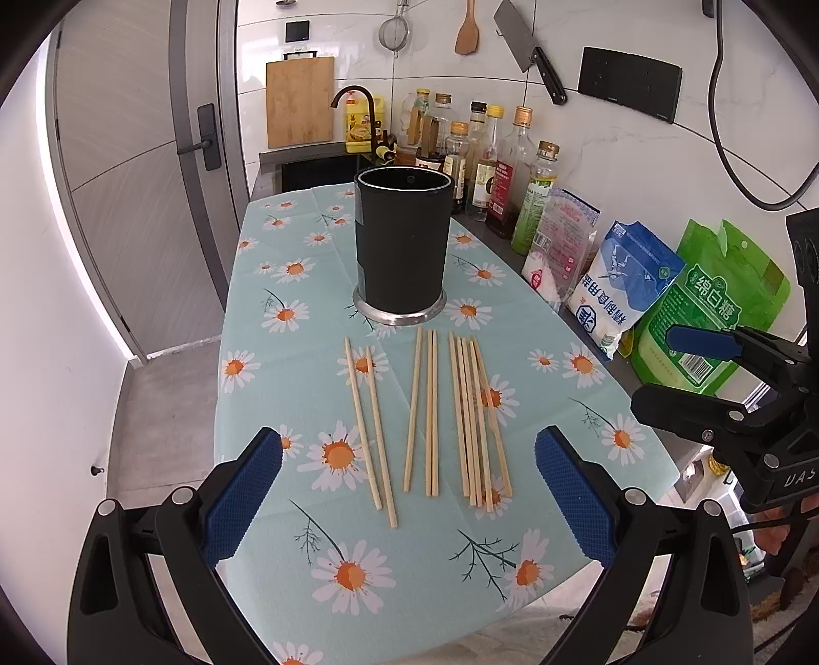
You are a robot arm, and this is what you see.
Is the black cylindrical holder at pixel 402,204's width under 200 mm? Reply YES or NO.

YES.

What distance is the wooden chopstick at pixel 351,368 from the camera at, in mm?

Maybe 325 mm.

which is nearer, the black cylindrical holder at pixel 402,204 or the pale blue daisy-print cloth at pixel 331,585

The pale blue daisy-print cloth.

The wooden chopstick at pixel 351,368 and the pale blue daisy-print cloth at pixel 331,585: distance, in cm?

Roughly 21.2 cm.

